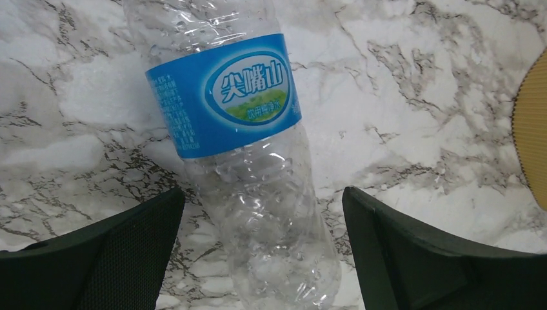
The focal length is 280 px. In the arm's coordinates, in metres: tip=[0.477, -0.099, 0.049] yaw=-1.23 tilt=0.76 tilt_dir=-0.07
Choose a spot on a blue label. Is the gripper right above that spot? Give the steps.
Blue label: pixel (224, 92)
Spot straight below the gripper: (262, 193)
Offset right in the picture ≈ -0.024 m
Offset up in the picture ≈ 0.051 m
Picture right, in the arm's axes = (cos(yaw), sin(yaw)) = (cos(-1.23), sin(-1.23)) = (0.334, -0.942)
Picture up, in the arm's axes = (-sin(yaw), cos(yaw)) = (0.942, 0.334)
Move = offset right × picture right + offset up × picture up = -0.024 × (0.334, -0.942) + 0.051 × (0.942, 0.334) = (0.040, 0.040) m
New position = tip + move = (0.477, -0.099) + (0.040, 0.040) = (0.517, -0.059) m
Distance to move = √(0.040² + 0.040²) = 0.057 m
Lined up (within 0.02 m)? 0.057 ≥ 0.02, so no
